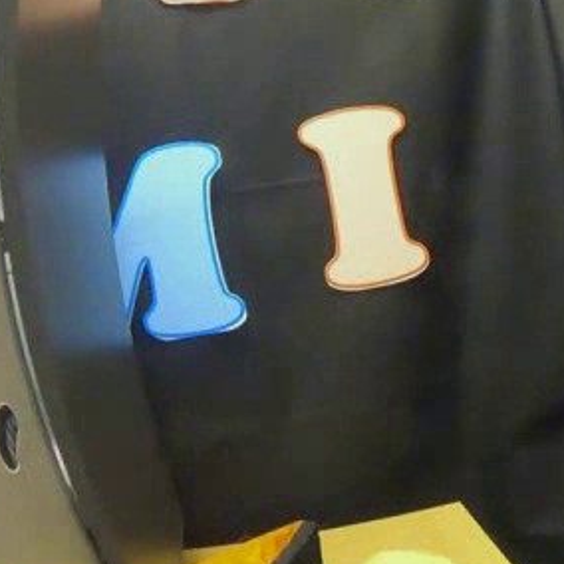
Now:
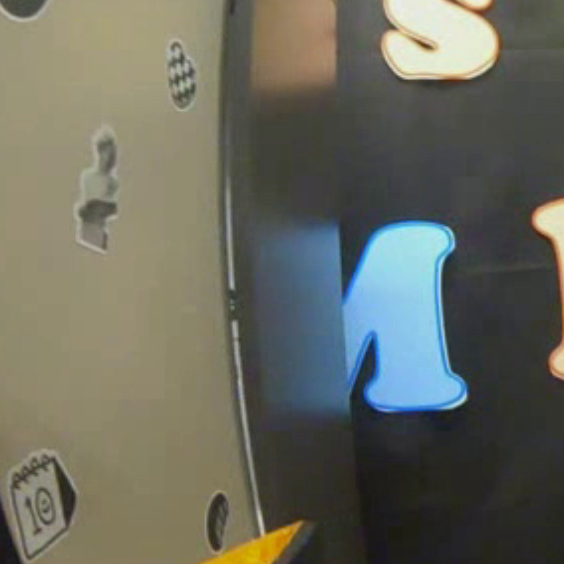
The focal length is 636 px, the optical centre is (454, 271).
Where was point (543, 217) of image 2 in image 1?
[308, 131]
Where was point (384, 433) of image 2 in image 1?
[167, 360]
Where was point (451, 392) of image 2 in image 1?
[230, 313]
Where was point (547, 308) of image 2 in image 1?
[318, 221]
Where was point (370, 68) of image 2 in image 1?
out of view
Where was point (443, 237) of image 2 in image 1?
[211, 156]
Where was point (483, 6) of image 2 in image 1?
out of view
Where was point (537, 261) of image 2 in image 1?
[304, 174]
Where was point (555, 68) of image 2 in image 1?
out of view
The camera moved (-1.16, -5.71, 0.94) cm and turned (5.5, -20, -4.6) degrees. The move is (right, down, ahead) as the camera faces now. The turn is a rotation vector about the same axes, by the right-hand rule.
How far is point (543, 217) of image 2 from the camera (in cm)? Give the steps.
In image 1: (308, 131)
Lens distortion: too large to triangulate
Estimated depth ≈ 94.6 cm
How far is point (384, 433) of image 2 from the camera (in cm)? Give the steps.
In image 1: (167, 360)
Lens distortion: too large to triangulate
Estimated depth ≈ 91.7 cm
